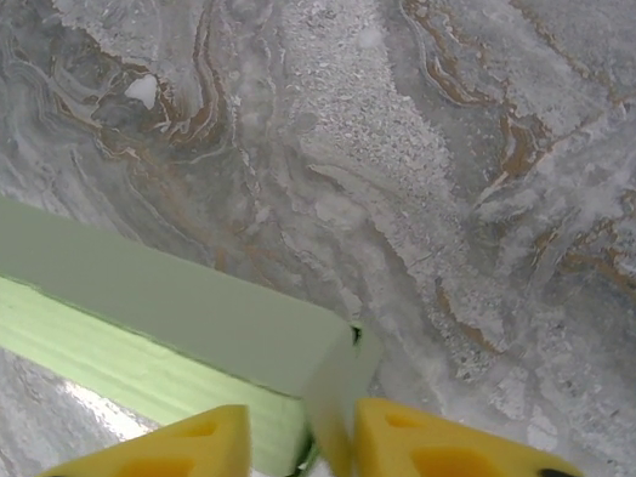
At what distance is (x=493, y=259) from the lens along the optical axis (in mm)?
209

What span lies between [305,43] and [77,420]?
0.224 m

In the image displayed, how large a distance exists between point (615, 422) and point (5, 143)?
33.9cm

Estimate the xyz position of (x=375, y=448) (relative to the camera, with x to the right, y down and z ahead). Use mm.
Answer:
(9, 32, 72)

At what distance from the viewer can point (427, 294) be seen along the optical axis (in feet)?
0.690

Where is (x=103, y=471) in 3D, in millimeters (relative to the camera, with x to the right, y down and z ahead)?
(-30, 33, 64)

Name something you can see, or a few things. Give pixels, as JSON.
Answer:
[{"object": "box", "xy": [148, 297]}]

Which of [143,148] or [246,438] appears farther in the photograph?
[143,148]

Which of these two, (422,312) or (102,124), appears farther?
(102,124)

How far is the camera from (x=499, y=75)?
227 millimetres

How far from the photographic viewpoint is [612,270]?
20.0 cm

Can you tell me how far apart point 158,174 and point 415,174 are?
5.23 inches

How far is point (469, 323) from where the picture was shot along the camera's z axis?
0.672ft

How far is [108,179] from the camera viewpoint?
0.832ft

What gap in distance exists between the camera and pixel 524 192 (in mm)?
213

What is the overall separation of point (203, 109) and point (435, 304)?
155mm

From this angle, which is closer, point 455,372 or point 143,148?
point 455,372

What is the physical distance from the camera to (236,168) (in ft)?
0.792
